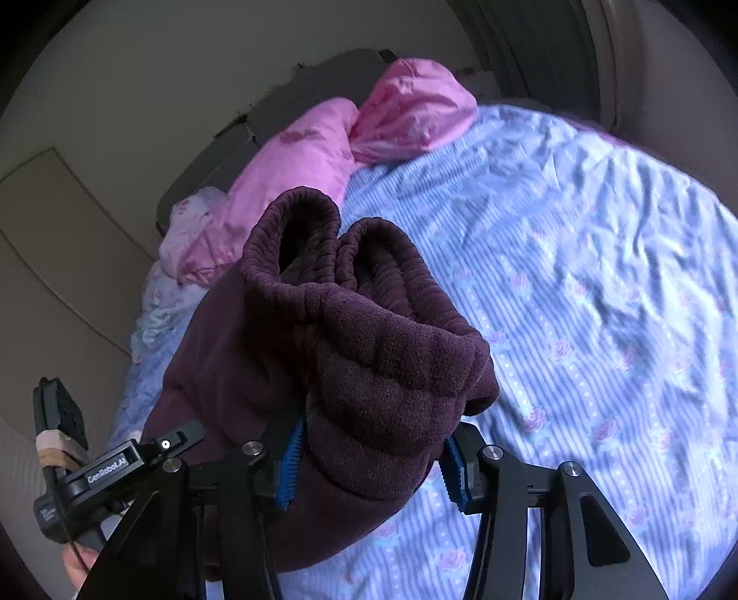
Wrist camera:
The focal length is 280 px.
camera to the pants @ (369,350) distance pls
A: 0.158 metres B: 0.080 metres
B
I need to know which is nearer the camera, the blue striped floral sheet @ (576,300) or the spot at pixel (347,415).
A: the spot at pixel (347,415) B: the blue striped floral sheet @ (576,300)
A
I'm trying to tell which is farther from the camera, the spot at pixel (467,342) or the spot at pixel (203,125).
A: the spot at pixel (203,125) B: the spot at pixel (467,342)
A
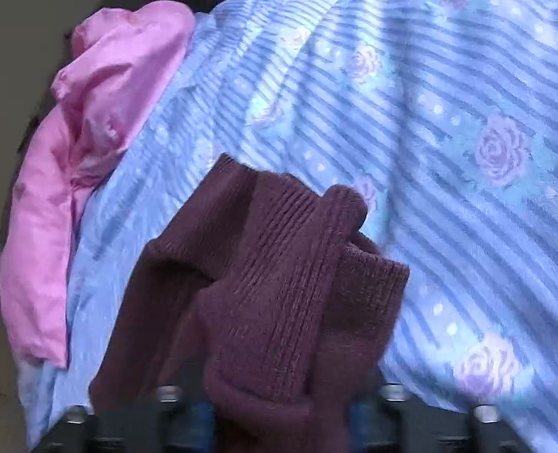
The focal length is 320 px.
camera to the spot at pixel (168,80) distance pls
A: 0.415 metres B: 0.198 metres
A
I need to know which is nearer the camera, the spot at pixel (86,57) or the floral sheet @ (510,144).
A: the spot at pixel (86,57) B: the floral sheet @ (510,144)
B
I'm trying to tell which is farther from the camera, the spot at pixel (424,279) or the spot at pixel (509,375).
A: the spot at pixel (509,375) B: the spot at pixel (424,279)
B
